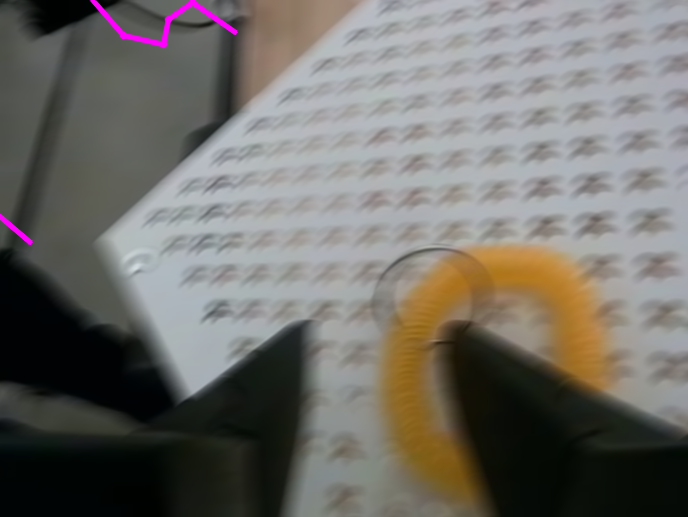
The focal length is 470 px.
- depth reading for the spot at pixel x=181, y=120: 155.8 centimetres
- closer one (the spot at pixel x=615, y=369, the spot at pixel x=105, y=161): the spot at pixel x=615, y=369
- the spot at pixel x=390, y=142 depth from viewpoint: 14.4 centimetres
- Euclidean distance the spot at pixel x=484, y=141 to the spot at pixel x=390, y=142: 2.8 centimetres
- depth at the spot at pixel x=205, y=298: 14.1 centimetres
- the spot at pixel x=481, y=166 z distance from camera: 13.0 centimetres
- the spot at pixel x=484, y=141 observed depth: 13.3 centimetres
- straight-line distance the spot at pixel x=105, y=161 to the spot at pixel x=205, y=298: 172.8 centimetres
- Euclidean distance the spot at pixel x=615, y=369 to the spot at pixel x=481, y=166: 6.1 centimetres
